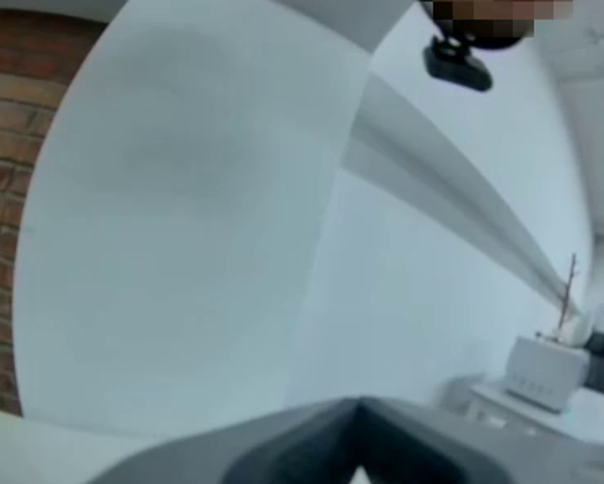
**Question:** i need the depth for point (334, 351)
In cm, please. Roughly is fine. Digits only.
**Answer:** 60

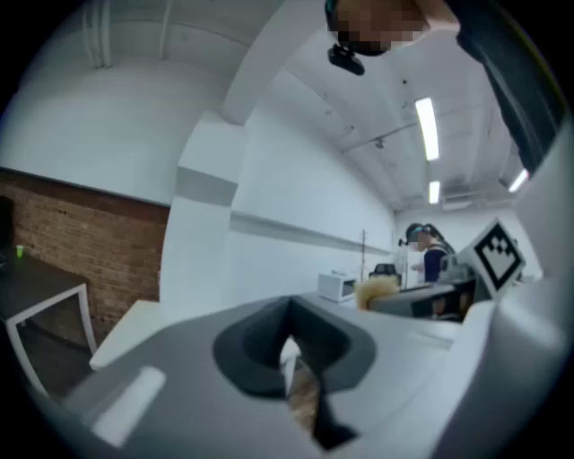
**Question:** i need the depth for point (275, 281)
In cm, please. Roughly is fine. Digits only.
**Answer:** 131

